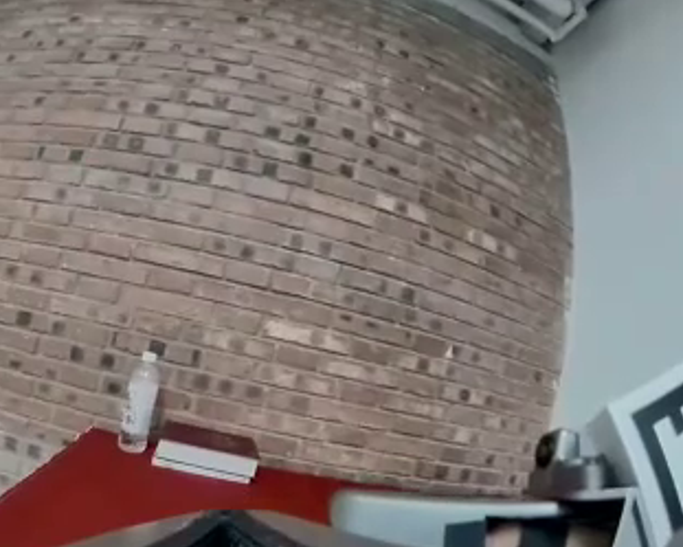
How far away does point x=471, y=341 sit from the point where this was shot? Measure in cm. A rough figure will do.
Point x=471, y=341 sits about 103 cm away.

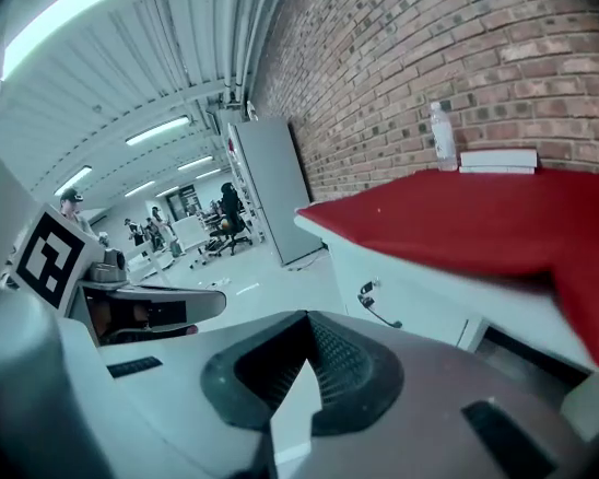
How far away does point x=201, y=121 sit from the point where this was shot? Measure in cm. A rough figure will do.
Point x=201, y=121 sits about 295 cm away.

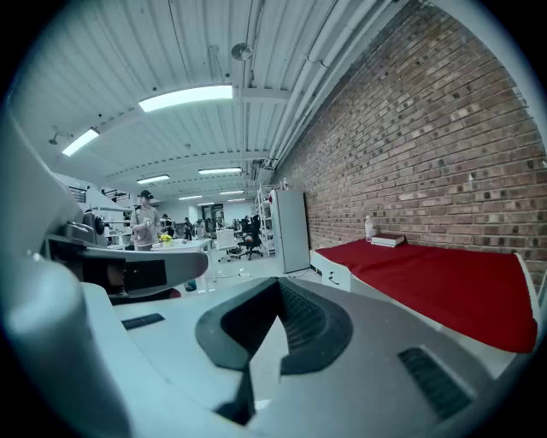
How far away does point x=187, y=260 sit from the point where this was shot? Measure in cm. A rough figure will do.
Point x=187, y=260 sits about 10 cm away.

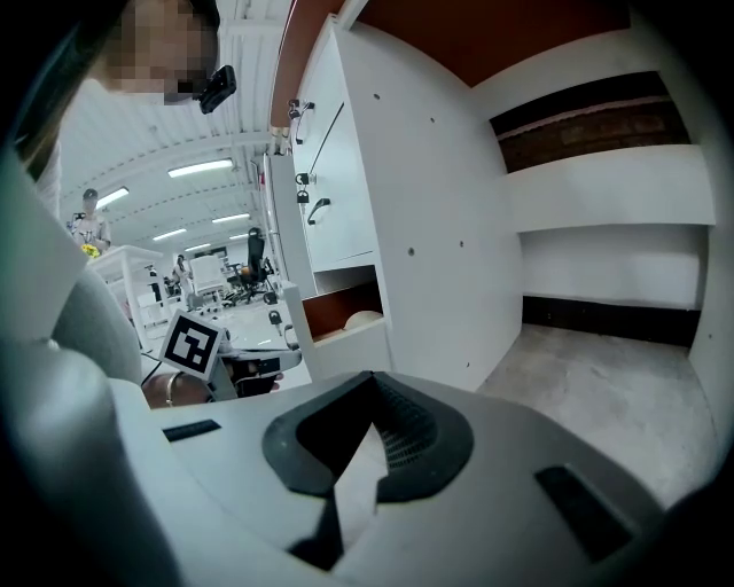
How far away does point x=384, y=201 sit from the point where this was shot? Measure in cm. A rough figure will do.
Point x=384, y=201 sits about 15 cm away.

